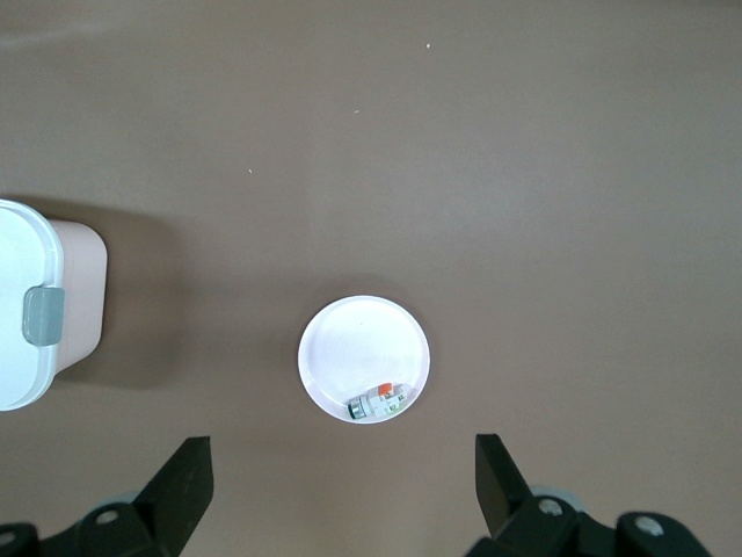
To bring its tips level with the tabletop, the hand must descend 18.8 inches.
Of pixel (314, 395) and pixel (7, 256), pixel (314, 395) is lower.
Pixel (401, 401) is 1.0 inches above the tabletop.
